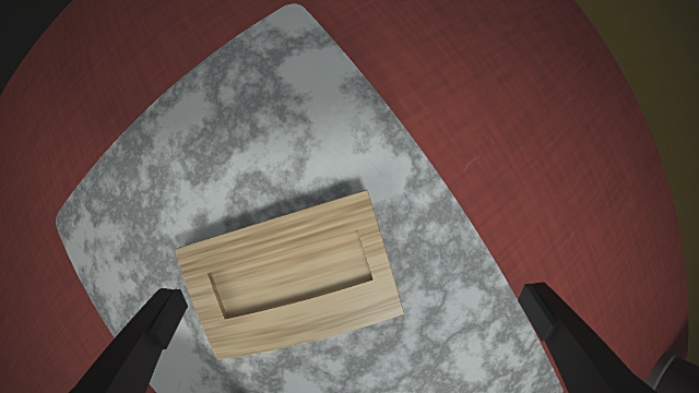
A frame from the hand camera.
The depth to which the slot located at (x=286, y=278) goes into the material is 6 millimeters.
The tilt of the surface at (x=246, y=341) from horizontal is 0°.
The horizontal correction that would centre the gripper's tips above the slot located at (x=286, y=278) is 39 millimeters.
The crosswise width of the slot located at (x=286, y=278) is 32 millimeters.
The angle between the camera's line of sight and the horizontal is 87°.
